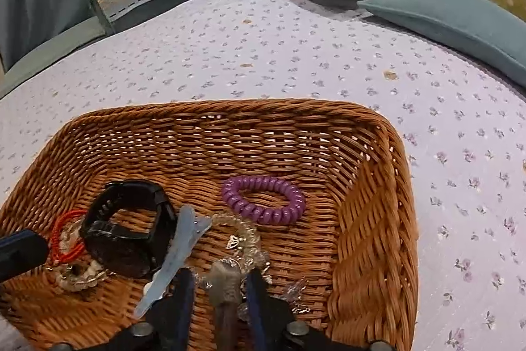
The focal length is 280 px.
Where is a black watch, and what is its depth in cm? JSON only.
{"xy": [135, 255], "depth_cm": 14.9}
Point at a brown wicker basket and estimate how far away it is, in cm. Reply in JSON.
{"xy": [353, 245], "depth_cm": 13.9}
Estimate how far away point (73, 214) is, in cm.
19.4
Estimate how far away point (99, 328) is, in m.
0.143
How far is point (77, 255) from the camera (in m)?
0.174
